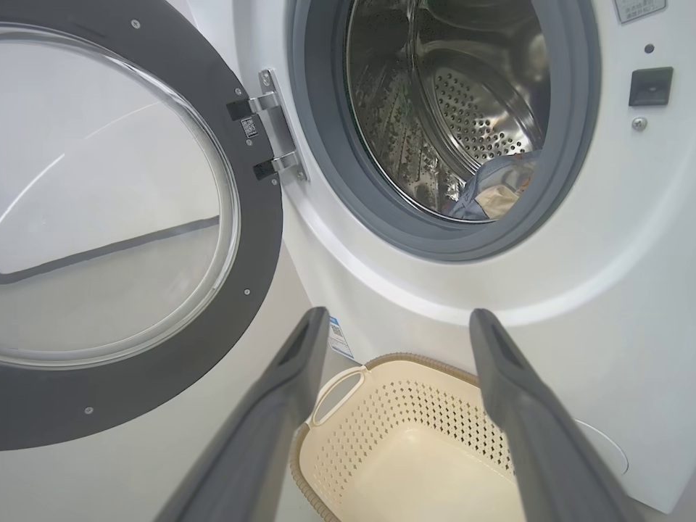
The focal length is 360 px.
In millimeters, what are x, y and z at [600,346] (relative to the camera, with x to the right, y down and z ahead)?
(232, 78, 301)

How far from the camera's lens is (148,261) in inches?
17.88

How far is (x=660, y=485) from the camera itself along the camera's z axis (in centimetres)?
32.6

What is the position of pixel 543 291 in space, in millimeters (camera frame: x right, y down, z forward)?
(193, 30, 337)

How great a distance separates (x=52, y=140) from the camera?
391 millimetres

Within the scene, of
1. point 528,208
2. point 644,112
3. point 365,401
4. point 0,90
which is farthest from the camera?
point 365,401

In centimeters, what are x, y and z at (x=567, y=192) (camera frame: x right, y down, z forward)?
(18.0, -5.8, 28.2)

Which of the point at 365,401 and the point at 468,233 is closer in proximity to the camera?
the point at 468,233

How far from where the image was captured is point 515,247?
344 millimetres

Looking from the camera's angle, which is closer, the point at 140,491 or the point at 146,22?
the point at 146,22

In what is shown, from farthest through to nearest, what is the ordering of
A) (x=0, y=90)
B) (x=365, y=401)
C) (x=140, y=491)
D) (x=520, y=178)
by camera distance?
(x=140, y=491) → (x=365, y=401) → (x=520, y=178) → (x=0, y=90)

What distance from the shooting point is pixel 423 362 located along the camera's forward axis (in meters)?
0.506

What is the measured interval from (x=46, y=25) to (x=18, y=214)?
18.2cm

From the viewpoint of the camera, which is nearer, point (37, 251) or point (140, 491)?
point (37, 251)

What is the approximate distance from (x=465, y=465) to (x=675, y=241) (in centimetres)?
42.2

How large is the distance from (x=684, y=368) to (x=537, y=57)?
0.512 meters

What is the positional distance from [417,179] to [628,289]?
0.477 m

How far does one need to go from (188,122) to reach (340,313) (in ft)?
1.181

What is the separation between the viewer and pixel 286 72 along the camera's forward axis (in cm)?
44.9

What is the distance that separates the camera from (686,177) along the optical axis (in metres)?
0.207

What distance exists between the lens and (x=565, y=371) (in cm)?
34.3

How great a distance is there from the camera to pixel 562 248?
305mm

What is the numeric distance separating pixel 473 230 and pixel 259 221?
0.289m
